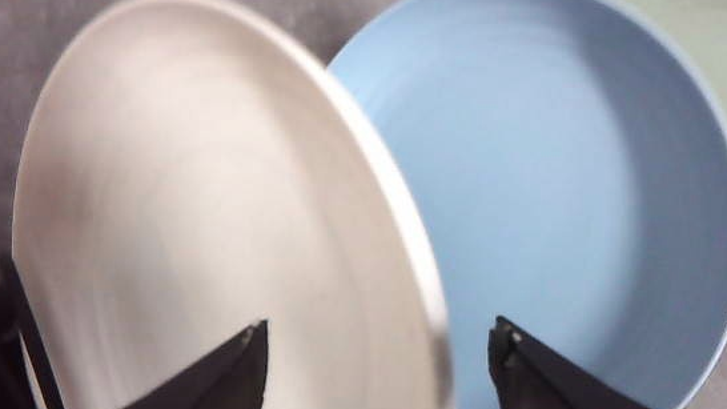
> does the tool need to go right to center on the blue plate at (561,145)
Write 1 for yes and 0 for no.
1
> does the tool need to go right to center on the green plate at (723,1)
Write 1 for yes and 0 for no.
1
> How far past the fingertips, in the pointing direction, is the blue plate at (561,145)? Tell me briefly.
That'd be 12.2 cm.
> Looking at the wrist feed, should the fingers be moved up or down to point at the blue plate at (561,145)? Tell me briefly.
Looks like up.
